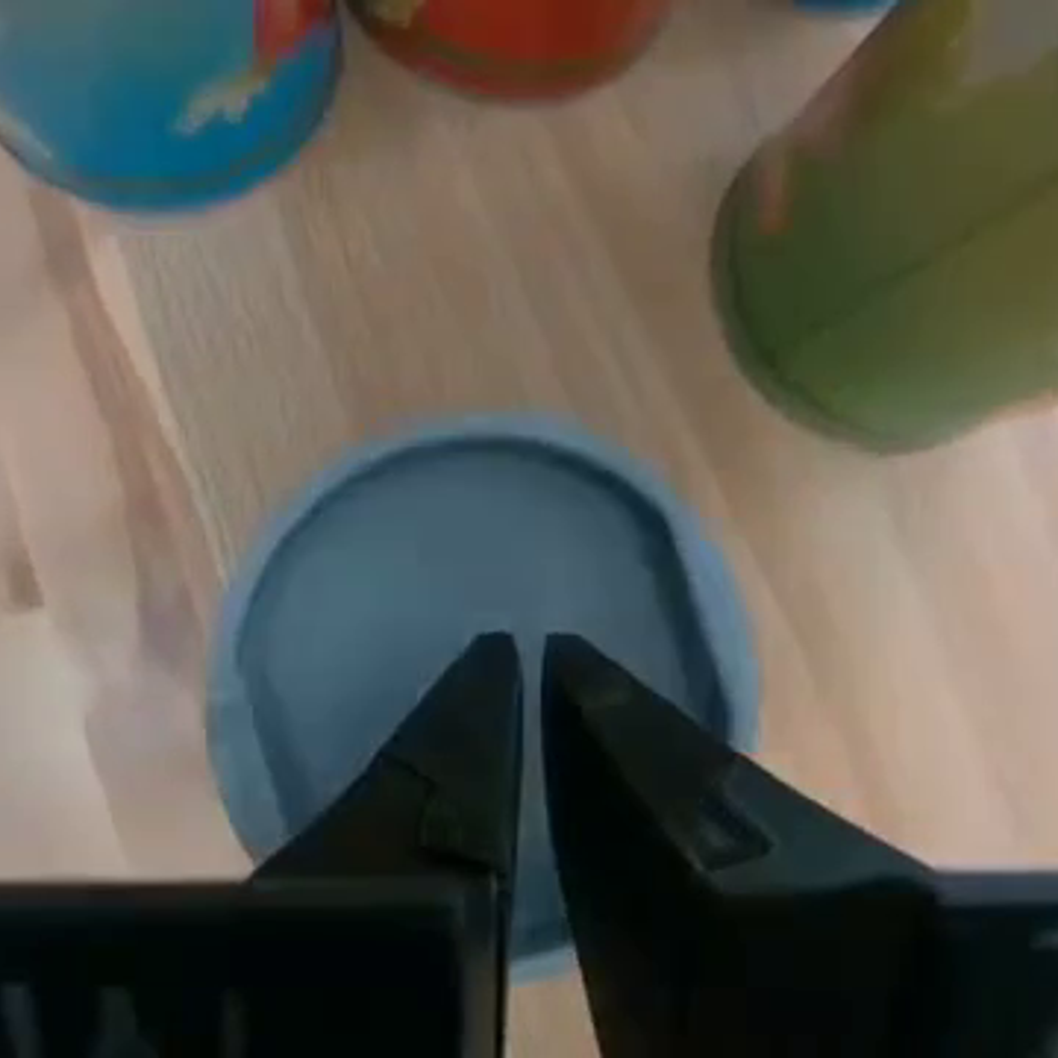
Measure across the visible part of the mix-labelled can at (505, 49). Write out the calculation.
Real size ≈ 4.7 cm
Edges: (386, 49), (642, 49)
Size in pixels = 642 - 386 = 256 px
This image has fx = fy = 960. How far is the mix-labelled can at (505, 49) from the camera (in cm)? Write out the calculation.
Depth = focal length · real size / size in pixels = 960 · 4.7 / 256 = 17.6 cm
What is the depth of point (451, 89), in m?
0.177
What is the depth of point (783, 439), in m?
0.177
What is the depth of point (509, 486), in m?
0.114
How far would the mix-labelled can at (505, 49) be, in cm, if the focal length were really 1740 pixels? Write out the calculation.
Depth = focal length · real size / size in pixels = 1740 · 4.7 / 256 = 31.9 cm
